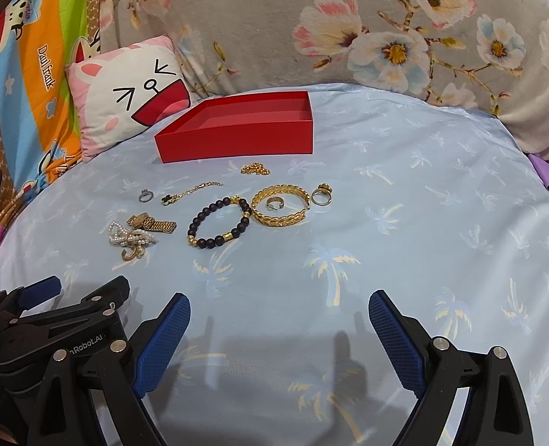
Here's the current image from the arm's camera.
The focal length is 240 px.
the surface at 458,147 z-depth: 323 millimeters
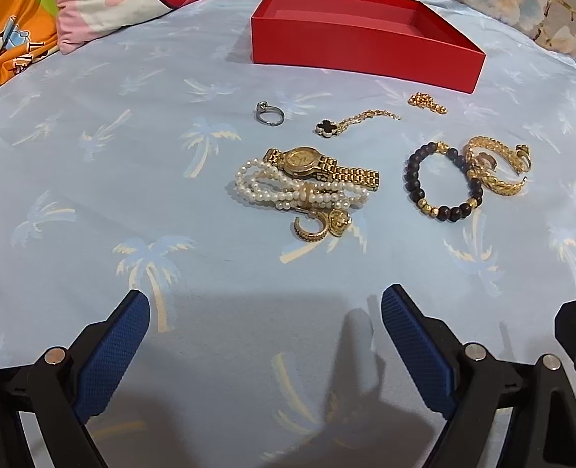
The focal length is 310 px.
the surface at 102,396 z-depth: 68 millimeters
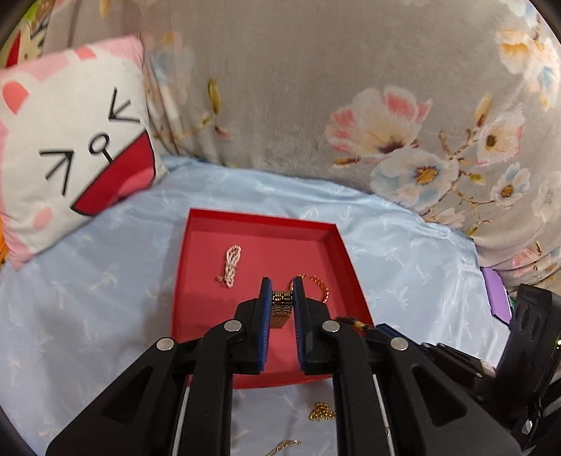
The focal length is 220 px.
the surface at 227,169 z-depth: 439 millimeters
